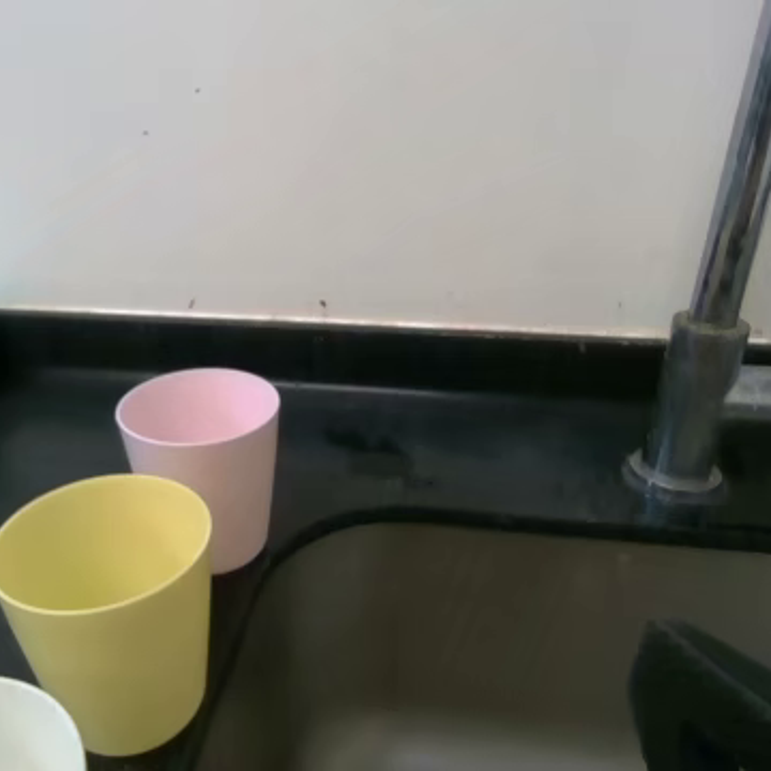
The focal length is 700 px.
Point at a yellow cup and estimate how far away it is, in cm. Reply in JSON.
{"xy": [97, 555], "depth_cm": 28.1}
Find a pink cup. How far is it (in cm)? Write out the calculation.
Position in the image: (198, 416)
Edges: (132, 465), (273, 474)
Size in pixels = √((273 − 132)² + (474 − 465)²) = 141 px
Physical size ≈ 6.7 cm
Depth = focal length × physical size ÷ size in pixels = 700 × 6.7 ÷ 141 = 33.3 cm
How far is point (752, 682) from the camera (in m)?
0.076
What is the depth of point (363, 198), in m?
0.476
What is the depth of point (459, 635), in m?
0.314
